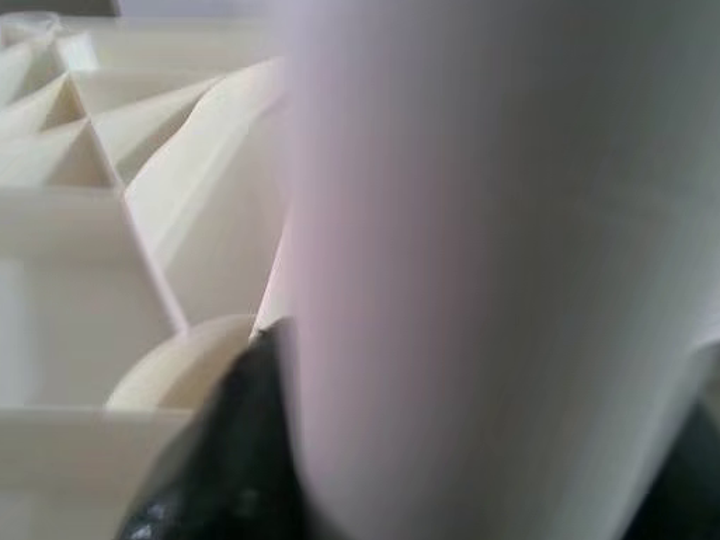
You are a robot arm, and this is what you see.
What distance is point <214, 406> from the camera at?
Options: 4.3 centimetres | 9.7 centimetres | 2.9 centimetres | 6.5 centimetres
6.5 centimetres
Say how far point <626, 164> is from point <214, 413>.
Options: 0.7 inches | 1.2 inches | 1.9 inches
1.9 inches
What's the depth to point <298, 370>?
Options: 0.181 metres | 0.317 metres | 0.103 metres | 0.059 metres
0.059 metres
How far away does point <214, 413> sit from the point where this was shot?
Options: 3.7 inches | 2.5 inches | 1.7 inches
2.5 inches
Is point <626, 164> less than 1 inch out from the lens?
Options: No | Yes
No
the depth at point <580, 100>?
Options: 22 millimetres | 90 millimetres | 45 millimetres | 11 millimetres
45 millimetres
